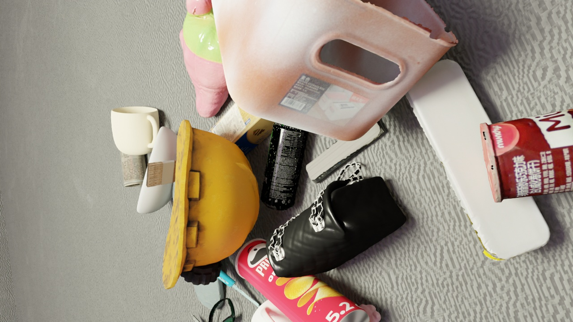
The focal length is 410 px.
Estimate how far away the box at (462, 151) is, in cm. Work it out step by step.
Endpoints: (431, 67), (524, 253)
True size ~ 21.4 cm
Size in pixels = sqrt((524 - 431)**2 + (253 - 67)**2) = 208 px
Depth = focal length * true size / size in pixels = 410 * 21.4 / 208 = 42.2 cm
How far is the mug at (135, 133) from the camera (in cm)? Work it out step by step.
Endpoints: (134, 106), (134, 155)
True size ~ 10.8 cm
Size in pixels = 155 - 106 = 49 px
Depth = focal length * true size / size in pixels = 410 * 10.8 / 49 = 90.4 cm
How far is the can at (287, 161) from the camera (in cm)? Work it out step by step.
Endpoints: (291, 127), (276, 210)
True size ~ 12.5 cm
Size in pixels = sqrt((291 - 276)**2 + (210 - 127)**2) = 84 px
Depth = focal length * true size / size in pixels = 410 * 12.5 / 84 = 61.0 cm
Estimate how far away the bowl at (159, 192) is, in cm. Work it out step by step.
Endpoints: (167, 127), (147, 213)
True size ~ 17.7 cm
Size in pixels = sqrt((167 - 147)**2 + (213 - 127)**2) = 88 px
Depth = focal length * true size / size in pixels = 410 * 17.7 / 88 = 82.5 cm
